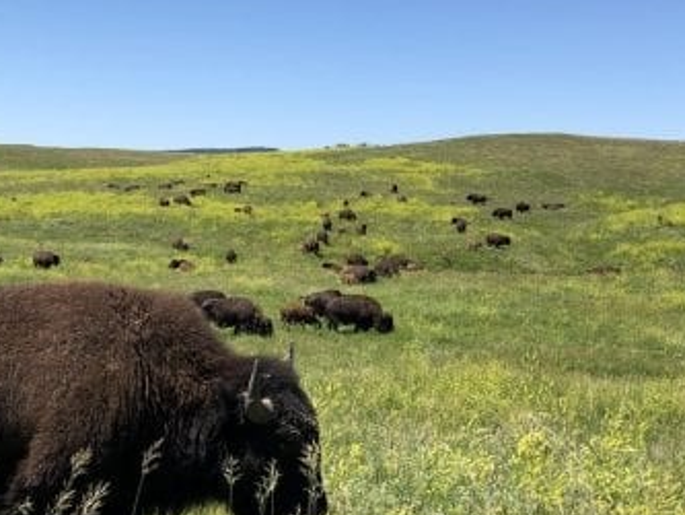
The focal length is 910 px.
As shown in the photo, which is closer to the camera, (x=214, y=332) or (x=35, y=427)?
(x=35, y=427)

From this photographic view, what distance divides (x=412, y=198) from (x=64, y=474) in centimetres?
4583

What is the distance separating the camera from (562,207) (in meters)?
49.1

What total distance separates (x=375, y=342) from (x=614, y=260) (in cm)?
1796

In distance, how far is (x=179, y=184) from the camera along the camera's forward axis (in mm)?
55960

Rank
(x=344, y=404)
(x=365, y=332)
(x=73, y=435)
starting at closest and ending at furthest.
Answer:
(x=73, y=435) < (x=344, y=404) < (x=365, y=332)

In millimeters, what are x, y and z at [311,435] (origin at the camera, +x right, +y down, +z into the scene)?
(-202, 1114, 5764)

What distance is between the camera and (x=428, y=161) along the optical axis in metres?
68.2

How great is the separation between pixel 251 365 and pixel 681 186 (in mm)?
59485

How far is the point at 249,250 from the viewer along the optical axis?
35677 mm

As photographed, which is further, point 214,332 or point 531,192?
point 531,192

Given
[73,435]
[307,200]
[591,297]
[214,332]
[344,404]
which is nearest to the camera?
[73,435]

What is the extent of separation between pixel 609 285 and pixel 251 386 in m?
26.4

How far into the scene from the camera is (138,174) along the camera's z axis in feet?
201

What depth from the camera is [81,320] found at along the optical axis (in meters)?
5.35

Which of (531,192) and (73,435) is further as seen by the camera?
(531,192)

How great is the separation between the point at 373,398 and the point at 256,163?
55.7 m

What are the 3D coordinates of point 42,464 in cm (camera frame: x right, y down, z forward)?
(-162, 112, 481)

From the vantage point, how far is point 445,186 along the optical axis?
5646 centimetres

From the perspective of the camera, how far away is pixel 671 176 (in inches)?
2556

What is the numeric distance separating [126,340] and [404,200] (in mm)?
43717

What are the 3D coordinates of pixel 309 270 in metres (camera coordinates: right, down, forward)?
(-1.18, 0.46, 31.94)

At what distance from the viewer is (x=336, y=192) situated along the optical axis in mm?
52119
